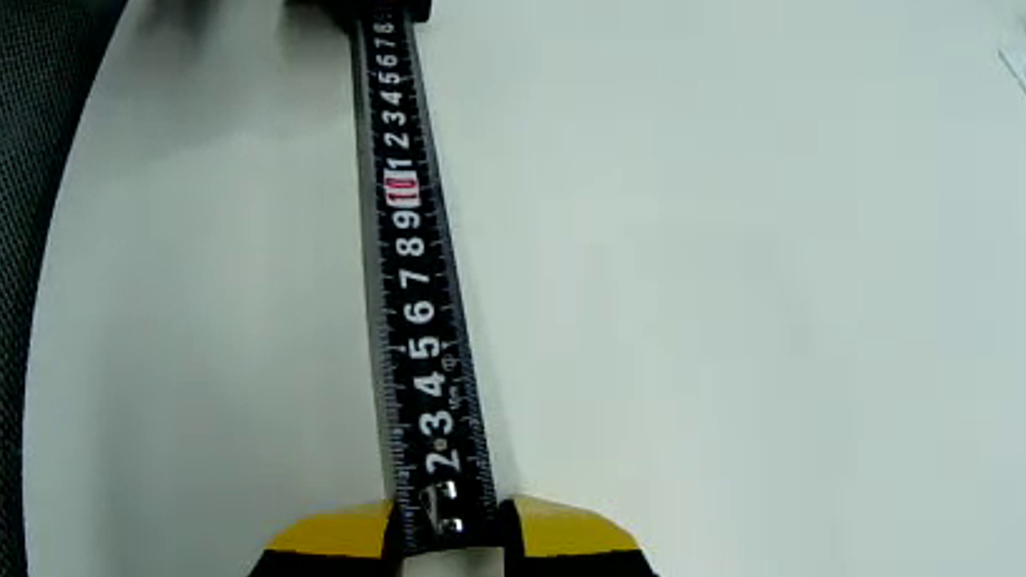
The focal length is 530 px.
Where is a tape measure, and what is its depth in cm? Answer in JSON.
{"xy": [435, 450], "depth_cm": 11.7}
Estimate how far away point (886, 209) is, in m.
0.153
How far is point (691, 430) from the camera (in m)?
0.128
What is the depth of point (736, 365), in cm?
13.5
